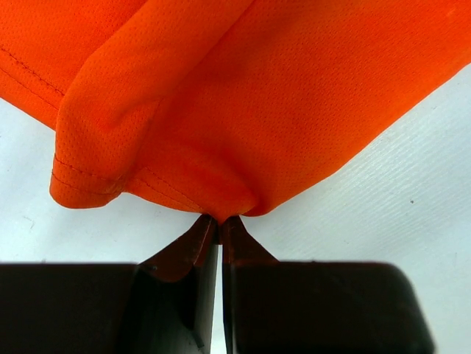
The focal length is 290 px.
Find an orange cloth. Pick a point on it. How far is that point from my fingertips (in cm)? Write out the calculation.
Where the fingertips would meet: at (221, 214), depth ≈ 14.9 cm
Orange cloth: at (243, 110), depth ≈ 11.8 cm
Forward = object depth − fingertip depth = 11.8 − 14.9 = -3.1 cm
Right of the fingertips ≈ 1.0 cm
Down from the fingertips ≈ -4.6 cm
Straight-line distance = √(forward² + right² + down²) = √((-3.1)² + 1.0² + (-4.6)²) = 5.6 cm
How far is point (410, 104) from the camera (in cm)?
11.5
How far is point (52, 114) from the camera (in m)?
0.121
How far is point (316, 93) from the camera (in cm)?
11.3
